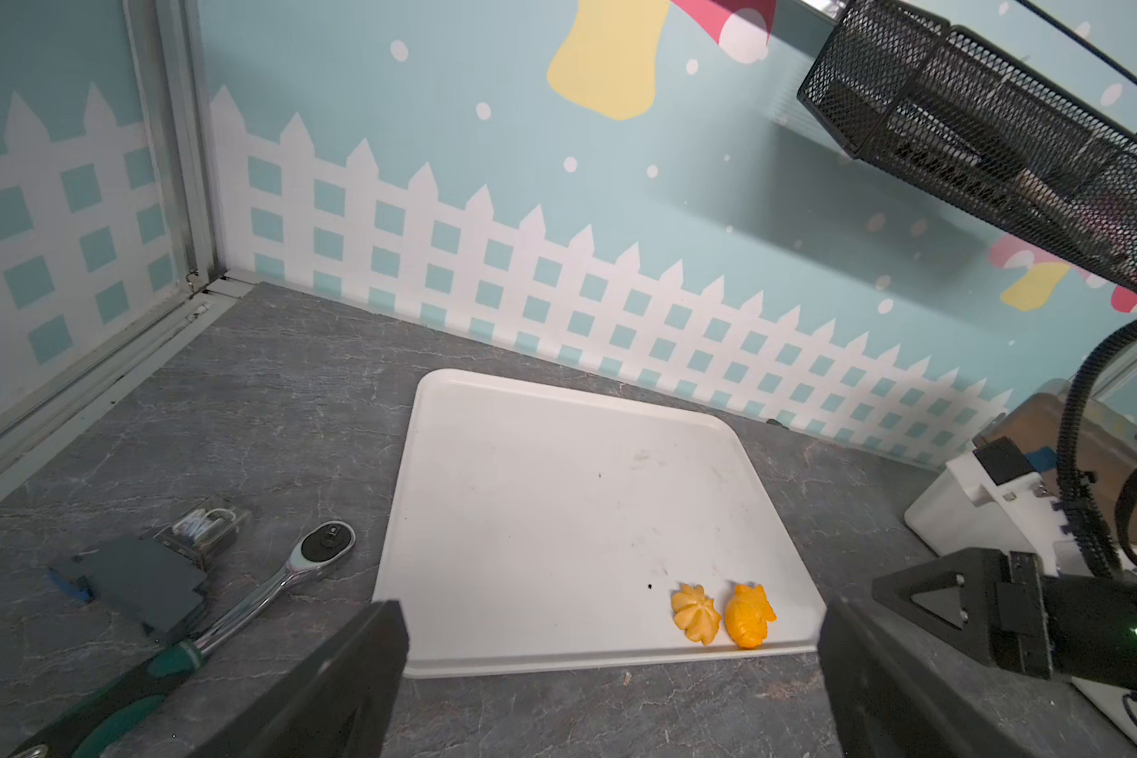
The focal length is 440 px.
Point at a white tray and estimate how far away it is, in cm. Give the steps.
Pixel: (569, 501)
Endpoints: (586, 393), (602, 665)
Span in the image = √((602 - 586)² + (665 - 393)²) = 272 px
True span ≈ 26.9 cm
Depth = focal length × true span / span in the image = 440 × 26.9 / 272 = 43.5 cm
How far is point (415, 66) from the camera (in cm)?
41.0
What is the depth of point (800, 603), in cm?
40.9
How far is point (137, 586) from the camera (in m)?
0.225
